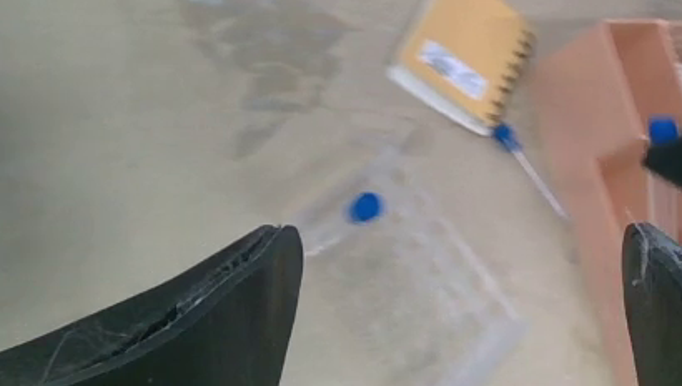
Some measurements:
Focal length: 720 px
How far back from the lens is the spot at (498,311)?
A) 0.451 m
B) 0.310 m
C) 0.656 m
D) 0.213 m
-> A) 0.451 m
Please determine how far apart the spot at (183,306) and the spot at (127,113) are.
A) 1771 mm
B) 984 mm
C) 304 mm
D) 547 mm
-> C) 304 mm
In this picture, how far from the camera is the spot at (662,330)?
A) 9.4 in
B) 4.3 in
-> B) 4.3 in
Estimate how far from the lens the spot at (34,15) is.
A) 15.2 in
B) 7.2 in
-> A) 15.2 in
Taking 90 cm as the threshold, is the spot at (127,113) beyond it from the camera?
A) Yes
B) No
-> B) No
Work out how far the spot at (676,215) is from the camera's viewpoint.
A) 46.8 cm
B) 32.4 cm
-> A) 46.8 cm
